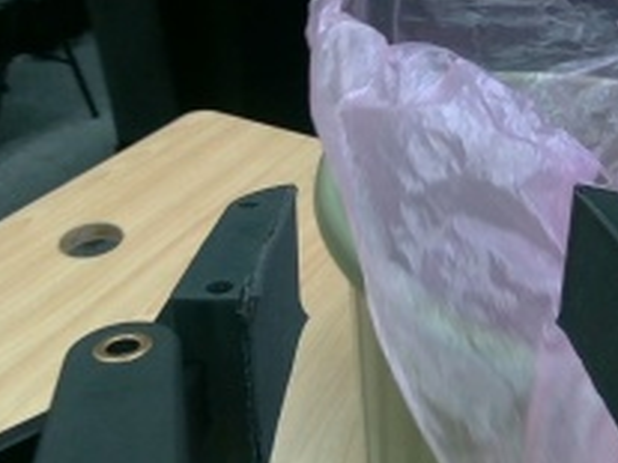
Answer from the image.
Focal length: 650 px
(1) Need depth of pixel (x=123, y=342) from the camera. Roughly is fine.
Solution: ~0.07 m
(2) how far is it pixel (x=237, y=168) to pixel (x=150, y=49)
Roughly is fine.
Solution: ~1.11 m
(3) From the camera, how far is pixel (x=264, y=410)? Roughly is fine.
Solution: ~0.09 m
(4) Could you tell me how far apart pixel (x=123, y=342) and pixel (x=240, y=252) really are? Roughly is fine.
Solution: ~0.02 m
